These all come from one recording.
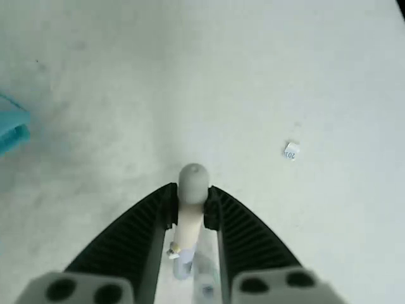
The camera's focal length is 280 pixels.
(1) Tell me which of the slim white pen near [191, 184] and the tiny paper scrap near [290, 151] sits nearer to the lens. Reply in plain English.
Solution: The slim white pen, it seems.
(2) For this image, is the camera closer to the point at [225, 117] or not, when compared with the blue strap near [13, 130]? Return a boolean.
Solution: False
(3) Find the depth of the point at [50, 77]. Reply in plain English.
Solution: Close to 19.7 cm.
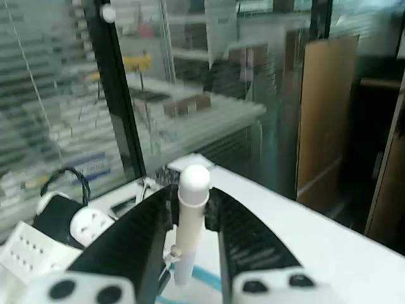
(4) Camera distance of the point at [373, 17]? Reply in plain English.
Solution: Its depth is about 139.8 cm.
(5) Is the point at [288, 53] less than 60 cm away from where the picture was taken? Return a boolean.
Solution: False
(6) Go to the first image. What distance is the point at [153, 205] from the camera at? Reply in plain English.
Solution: The depth is 12.0 cm.
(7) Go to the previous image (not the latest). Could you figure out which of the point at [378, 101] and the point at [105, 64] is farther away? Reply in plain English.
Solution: I'd go with the point at [378, 101].
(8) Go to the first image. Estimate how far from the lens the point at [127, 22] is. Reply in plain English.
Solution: Maybe 20.3 cm.
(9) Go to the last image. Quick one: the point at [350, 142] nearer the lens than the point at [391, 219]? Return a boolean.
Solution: False
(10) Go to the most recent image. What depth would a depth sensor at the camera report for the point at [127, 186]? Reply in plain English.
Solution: Around 76.8 cm.
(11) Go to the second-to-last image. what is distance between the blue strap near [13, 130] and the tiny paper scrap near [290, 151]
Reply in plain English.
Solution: Best guess: 20.3 cm.
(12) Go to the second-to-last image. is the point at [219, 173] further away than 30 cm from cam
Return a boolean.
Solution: False
